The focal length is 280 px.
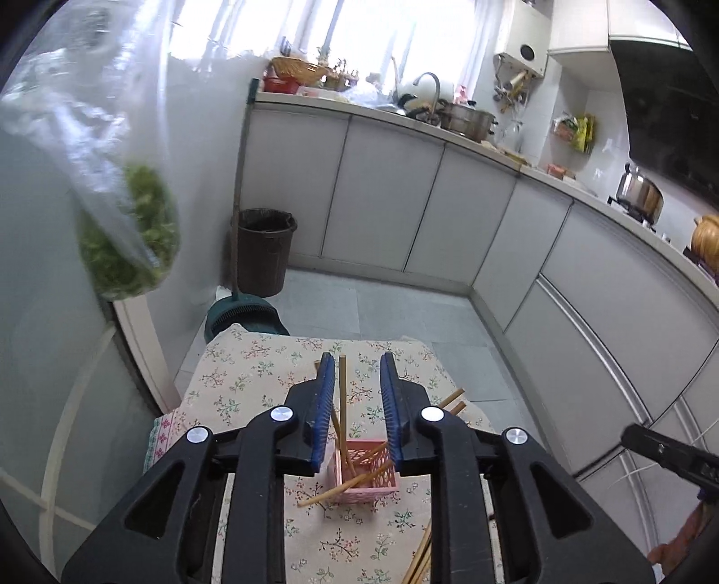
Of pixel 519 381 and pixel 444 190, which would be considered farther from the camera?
pixel 444 190

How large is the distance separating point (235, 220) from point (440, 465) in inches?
31.00

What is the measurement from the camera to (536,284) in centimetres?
93.5

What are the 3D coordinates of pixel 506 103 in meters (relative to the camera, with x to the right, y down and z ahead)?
(0.941, -1.213, 1.271)

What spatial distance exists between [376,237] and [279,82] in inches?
32.88

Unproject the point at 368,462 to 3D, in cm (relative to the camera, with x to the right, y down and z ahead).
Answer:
(1.4, 24.4, 34.8)

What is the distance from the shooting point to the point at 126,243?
132mm

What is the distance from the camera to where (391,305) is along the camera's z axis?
1.25 metres

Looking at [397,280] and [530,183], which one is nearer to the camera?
[530,183]

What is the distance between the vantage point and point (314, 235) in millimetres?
1199

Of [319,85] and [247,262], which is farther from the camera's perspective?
[319,85]

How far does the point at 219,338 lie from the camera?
0.56 metres

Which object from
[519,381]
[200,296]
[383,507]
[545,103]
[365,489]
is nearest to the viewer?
[365,489]

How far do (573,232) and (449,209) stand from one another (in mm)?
566

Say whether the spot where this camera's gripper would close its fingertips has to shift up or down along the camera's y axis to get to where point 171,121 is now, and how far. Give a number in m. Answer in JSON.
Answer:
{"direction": "up", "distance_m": 0.399}

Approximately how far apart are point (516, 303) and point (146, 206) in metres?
1.22

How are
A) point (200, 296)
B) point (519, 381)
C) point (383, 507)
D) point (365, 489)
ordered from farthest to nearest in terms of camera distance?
1. point (519, 381)
2. point (200, 296)
3. point (383, 507)
4. point (365, 489)

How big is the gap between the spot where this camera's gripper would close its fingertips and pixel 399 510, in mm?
355

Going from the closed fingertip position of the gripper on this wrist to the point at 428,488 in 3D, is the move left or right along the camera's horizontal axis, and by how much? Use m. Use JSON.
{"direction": "right", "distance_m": 0.113}

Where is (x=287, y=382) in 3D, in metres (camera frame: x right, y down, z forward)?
(-0.129, 0.161, 0.473)

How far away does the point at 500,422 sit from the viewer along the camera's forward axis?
0.80 meters

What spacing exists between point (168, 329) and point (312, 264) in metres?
0.77

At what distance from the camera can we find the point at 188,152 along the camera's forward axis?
0.53 meters

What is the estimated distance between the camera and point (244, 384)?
0.44 metres

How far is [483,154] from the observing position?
1.00 metres

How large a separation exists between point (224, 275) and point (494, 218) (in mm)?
1256

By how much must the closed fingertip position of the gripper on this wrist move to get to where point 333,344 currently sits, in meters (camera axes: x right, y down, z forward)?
(-0.054, 0.071, 0.443)
